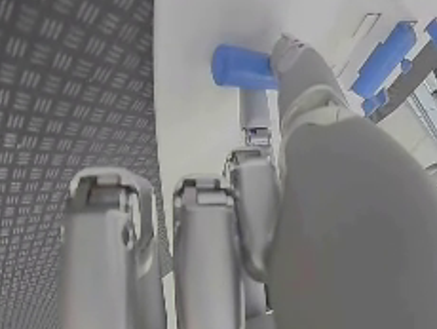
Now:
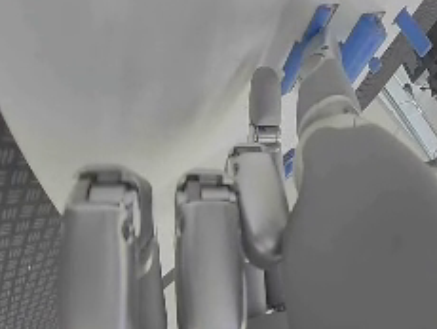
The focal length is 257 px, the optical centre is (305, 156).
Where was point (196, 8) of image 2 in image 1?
[285, 7]
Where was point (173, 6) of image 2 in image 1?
[272, 4]
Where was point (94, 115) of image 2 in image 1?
[205, 70]
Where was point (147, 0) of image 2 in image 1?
out of view
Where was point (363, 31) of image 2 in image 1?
[397, 36]
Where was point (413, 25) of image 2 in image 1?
out of view
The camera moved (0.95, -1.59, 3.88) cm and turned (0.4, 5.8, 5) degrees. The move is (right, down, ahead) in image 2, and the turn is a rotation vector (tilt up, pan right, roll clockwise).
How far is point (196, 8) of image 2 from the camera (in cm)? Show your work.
Same point in image 1: (285, 7)
Lens distortion: too large to triangulate
Depth ~ 7.4 cm
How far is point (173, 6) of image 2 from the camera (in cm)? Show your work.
Same point in image 1: (272, 4)
Lens distortion: too large to triangulate
Depth ~ 6.7 cm
